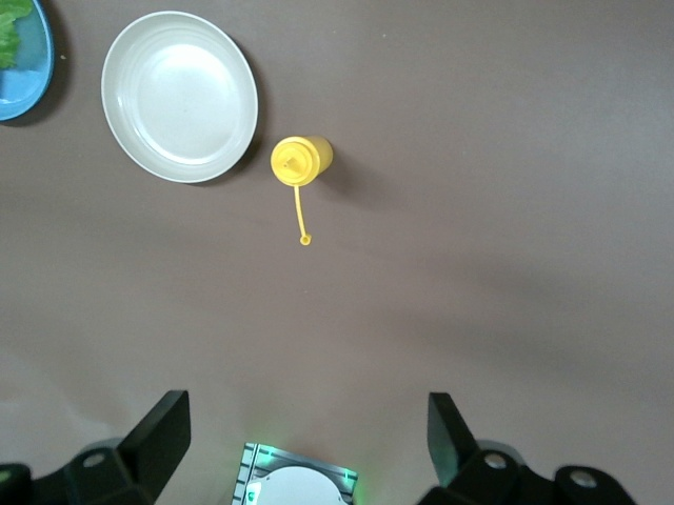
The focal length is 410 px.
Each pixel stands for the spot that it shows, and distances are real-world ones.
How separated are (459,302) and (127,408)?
22.35 inches

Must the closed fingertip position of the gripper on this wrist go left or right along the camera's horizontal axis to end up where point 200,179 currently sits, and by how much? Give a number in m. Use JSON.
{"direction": "left", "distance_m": 0.168}

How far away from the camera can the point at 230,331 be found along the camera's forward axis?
24.27 inches

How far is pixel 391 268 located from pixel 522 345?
22.0cm

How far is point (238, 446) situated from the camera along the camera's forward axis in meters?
0.681

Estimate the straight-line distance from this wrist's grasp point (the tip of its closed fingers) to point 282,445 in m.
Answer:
0.576

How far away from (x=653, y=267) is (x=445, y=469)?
553mm

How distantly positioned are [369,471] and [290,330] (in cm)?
28.3

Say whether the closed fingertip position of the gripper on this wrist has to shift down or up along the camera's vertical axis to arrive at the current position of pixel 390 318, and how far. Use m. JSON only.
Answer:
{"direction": "down", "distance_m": 0.032}

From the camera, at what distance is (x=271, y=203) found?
1.805 ft

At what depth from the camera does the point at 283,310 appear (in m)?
0.597

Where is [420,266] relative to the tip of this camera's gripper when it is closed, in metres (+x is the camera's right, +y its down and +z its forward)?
(0.121, -0.043, 0.392)

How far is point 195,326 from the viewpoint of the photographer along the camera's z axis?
620 mm

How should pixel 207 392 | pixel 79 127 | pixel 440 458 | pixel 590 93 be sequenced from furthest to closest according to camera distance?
pixel 207 392
pixel 79 127
pixel 590 93
pixel 440 458

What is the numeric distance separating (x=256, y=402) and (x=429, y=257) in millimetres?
359

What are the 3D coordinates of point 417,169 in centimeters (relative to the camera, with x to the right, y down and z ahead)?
(9.9, -10.7, 51.7)

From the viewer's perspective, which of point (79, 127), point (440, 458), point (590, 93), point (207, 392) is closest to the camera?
point (440, 458)

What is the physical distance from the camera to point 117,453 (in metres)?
0.111

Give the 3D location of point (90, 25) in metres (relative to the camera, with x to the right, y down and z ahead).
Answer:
(-0.312, -0.286, 0.505)

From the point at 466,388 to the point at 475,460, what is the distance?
543 mm

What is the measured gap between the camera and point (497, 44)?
1.529ft

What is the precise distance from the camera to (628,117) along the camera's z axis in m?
0.476

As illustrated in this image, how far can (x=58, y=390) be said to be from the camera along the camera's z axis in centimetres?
68.0

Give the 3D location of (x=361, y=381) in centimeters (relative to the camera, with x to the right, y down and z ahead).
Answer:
(3.4, 19.4, 62.0)

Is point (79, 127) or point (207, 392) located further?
point (207, 392)

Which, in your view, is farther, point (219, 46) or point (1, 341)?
point (1, 341)
